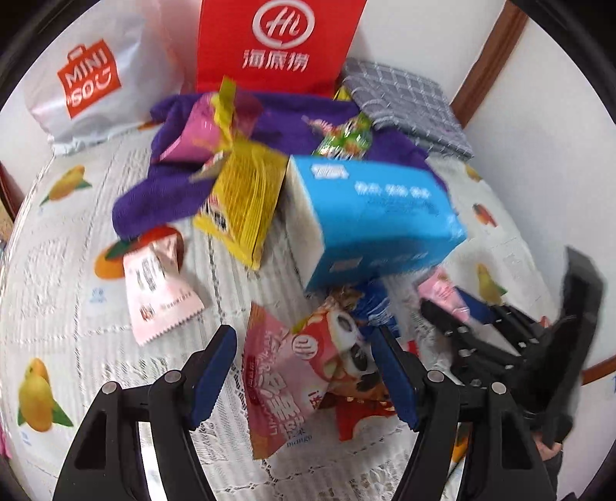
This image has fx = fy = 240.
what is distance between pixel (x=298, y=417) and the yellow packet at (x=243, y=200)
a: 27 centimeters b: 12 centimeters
b: 12 centimeters
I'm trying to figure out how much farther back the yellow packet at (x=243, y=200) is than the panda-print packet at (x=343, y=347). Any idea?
4 centimeters.
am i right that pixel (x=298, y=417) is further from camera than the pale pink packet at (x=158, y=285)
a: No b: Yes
a: No
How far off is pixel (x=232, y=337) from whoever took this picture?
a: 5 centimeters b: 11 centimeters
b: 11 centimeters
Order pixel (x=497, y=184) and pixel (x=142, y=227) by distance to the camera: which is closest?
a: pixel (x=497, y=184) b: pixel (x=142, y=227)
b: pixel (x=142, y=227)
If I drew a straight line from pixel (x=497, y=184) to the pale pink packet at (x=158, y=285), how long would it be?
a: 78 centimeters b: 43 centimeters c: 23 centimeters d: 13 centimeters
a: 78 centimeters
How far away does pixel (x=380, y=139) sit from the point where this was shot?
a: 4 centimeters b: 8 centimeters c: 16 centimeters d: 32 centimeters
d: 32 centimeters
